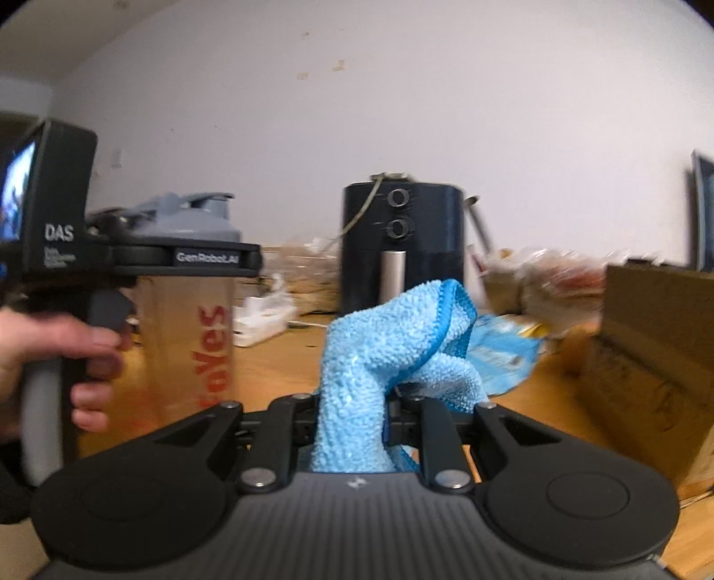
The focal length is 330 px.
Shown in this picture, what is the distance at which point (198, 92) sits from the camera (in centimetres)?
110.9

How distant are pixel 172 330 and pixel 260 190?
3.360 ft

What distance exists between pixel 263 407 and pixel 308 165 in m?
0.939

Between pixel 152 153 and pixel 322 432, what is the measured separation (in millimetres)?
1606

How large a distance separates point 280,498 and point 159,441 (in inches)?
1.43

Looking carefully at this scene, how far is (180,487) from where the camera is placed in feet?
0.157

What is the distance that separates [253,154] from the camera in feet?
3.602

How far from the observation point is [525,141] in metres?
0.886

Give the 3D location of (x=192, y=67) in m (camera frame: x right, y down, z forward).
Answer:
(-0.746, -1.079, 1.096)

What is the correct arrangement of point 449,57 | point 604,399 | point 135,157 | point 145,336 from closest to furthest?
point 145,336 → point 604,399 → point 449,57 → point 135,157

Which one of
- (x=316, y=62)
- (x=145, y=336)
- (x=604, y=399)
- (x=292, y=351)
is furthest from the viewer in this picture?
(x=316, y=62)

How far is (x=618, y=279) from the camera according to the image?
10.81 inches

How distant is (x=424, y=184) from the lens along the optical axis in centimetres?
58.4

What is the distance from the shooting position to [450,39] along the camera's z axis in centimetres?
86.9

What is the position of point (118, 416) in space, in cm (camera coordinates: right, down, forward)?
(-24.2, 11.7, 25.9)

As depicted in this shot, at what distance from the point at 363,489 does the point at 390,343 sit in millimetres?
51

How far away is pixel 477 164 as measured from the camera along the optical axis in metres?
0.940

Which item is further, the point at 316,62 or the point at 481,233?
the point at 316,62

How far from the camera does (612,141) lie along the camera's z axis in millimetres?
794

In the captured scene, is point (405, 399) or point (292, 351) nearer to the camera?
point (405, 399)

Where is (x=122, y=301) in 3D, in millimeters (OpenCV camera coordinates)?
(-146, 0, 171)

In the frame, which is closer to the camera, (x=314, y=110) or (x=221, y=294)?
(x=221, y=294)

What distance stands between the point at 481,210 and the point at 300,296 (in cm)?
61.5
